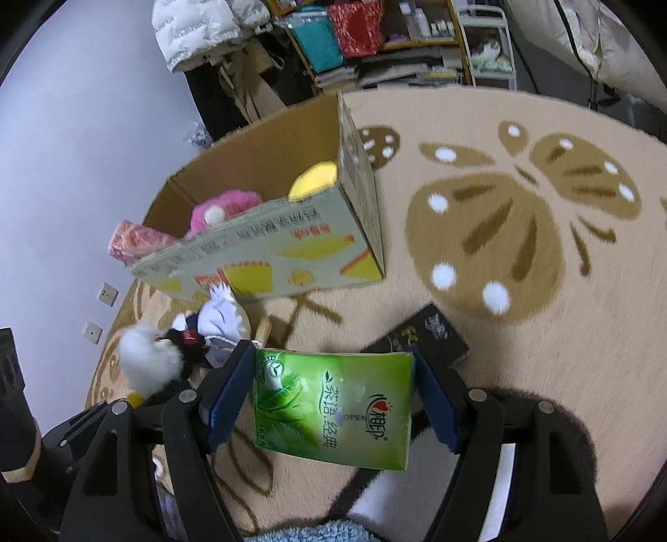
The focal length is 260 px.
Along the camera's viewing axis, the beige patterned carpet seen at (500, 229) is 191 mm out.
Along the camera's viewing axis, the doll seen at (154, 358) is 119 mm out.
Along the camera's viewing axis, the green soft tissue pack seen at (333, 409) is 98 mm out.
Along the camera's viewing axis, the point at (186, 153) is 1053 mm out.
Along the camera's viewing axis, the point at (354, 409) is 96 mm out.
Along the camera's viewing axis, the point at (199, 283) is 225 mm out.
